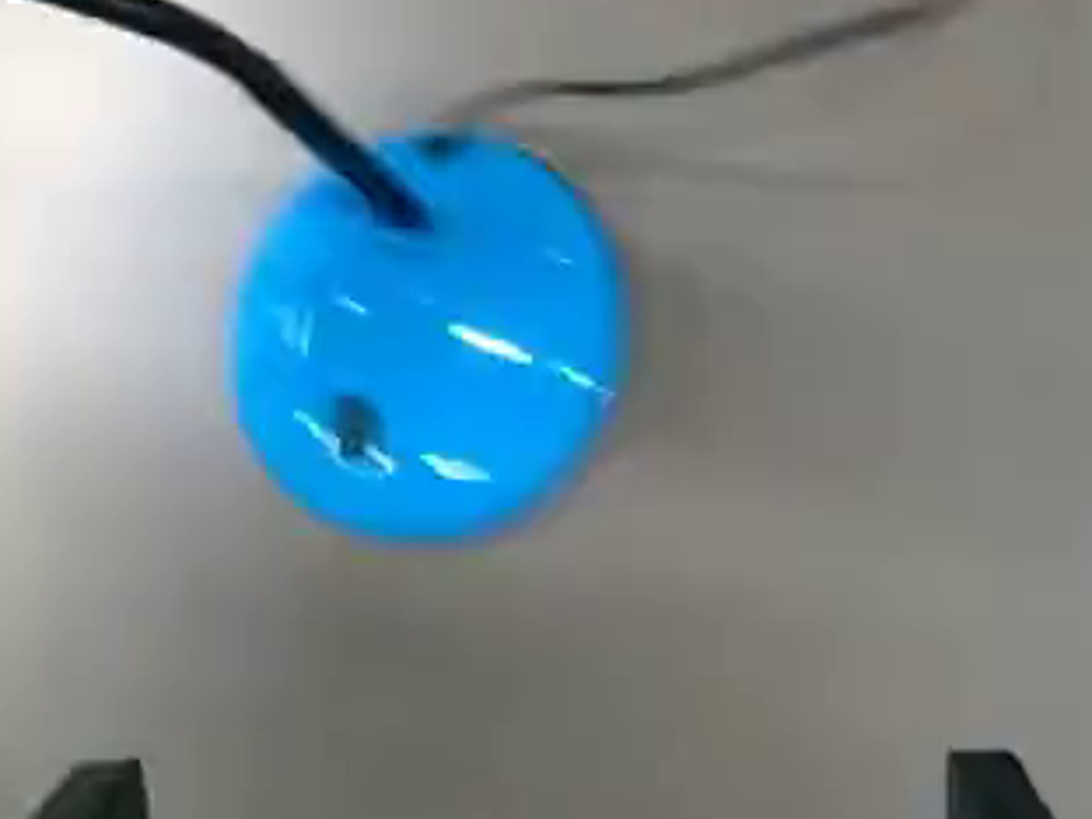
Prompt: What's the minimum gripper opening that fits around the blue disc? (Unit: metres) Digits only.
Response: 0.125

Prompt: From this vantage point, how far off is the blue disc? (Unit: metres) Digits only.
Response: 0.418

